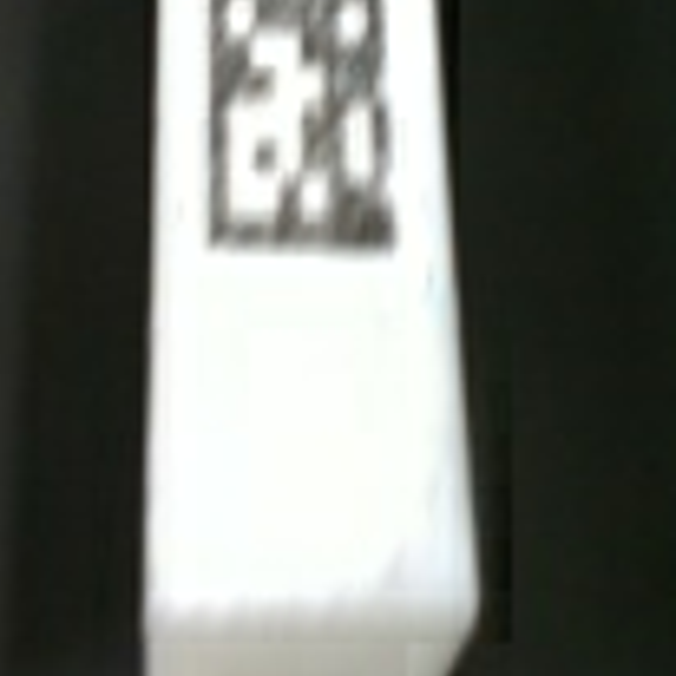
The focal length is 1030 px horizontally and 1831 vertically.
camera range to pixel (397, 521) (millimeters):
92
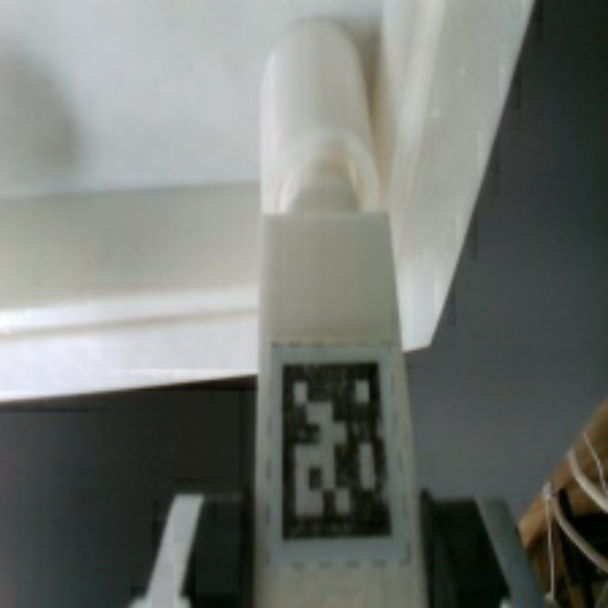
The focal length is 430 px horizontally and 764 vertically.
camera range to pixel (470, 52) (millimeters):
101
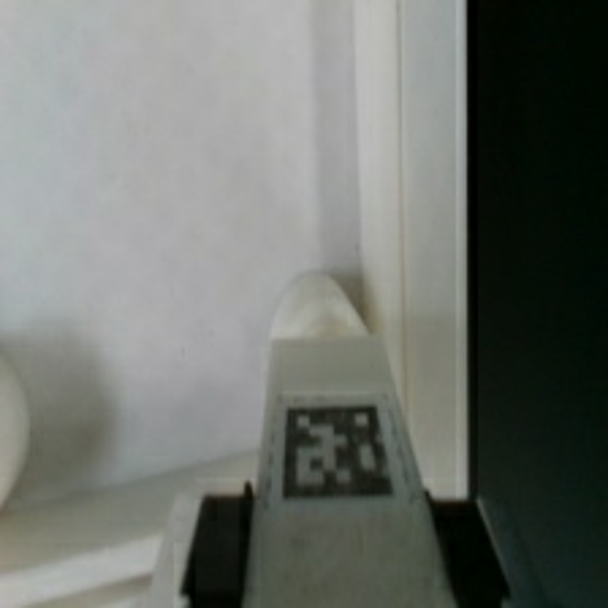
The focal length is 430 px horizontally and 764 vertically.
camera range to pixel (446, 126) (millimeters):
129
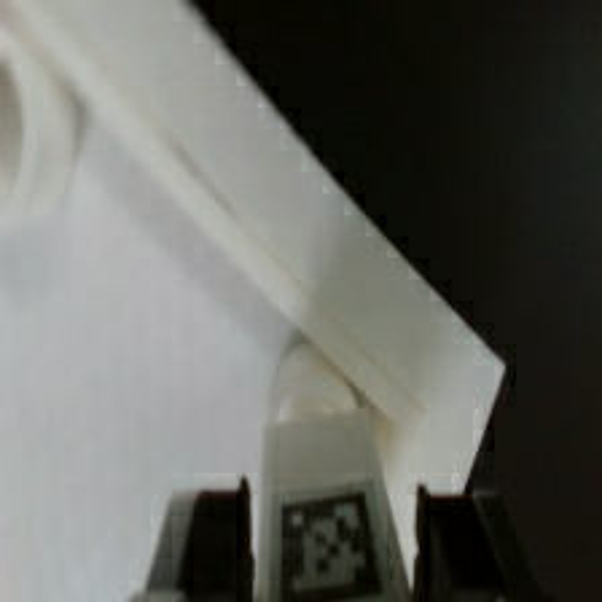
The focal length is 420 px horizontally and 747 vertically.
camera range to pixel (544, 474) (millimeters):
172
